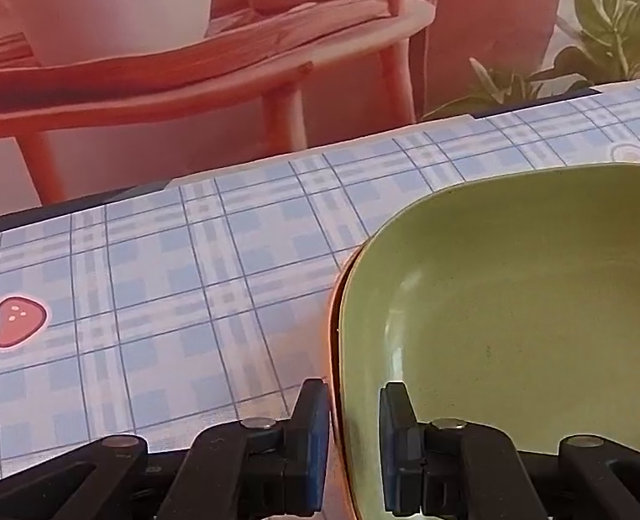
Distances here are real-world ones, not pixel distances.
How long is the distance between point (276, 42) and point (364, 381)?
293mm

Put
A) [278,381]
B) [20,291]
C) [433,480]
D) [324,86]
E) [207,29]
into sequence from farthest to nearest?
[324,86]
[207,29]
[20,291]
[278,381]
[433,480]

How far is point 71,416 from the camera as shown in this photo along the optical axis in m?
0.202

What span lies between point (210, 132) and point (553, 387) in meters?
0.318

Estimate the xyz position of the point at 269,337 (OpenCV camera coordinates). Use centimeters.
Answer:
(-1.8, 2.7, 22.2)

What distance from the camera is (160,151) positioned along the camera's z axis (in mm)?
431

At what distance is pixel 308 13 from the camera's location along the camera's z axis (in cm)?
39.2

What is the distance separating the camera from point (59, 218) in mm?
265

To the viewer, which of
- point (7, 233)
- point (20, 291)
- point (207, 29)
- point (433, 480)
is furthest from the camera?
point (207, 29)

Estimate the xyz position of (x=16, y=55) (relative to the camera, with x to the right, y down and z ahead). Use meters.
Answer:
(-0.190, -0.126, 0.343)

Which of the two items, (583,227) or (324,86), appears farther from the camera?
(324,86)

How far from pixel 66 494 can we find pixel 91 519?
11 mm

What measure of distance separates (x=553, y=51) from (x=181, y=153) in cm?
31.7

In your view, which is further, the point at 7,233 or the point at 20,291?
the point at 7,233

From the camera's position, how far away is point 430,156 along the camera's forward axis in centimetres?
28.3

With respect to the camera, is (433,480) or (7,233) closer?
(433,480)

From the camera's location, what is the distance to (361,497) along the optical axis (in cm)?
14.6

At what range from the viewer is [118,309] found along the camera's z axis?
9.06 inches

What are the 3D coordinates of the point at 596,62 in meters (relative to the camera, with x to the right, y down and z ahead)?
(0.248, -0.177, 0.506)

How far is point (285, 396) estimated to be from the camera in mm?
208

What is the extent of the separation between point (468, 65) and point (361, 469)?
1.335 feet

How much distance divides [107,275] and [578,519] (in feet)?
0.668

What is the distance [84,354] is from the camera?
21.8 cm
